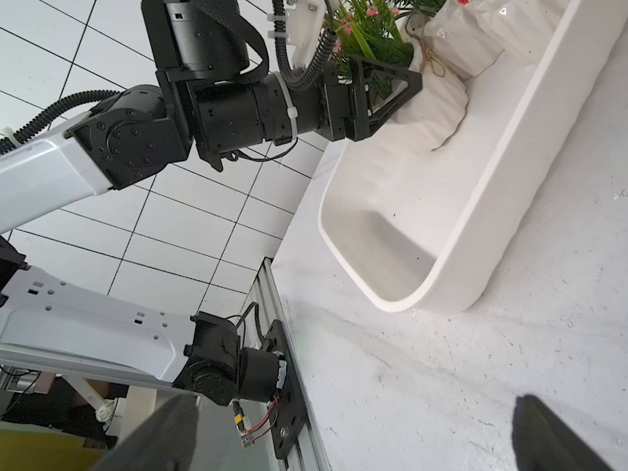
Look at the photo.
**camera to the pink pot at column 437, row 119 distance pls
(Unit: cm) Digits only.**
36.0

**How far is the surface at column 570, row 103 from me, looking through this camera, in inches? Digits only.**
9.1

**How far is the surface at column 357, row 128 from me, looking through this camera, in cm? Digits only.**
31.8

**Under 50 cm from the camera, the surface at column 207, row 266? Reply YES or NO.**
NO

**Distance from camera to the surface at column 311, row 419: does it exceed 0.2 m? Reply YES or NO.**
YES

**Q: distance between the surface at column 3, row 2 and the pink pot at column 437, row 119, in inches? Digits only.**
26.0

